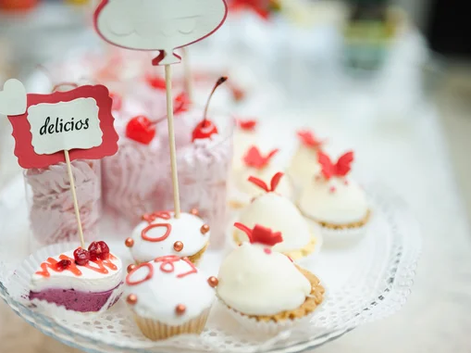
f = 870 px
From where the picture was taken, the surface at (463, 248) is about 679 millimeters away.
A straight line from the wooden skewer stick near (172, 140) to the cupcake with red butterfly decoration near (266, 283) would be 107 millimeters long.
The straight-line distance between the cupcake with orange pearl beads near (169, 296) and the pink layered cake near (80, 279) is 55 millimeters.
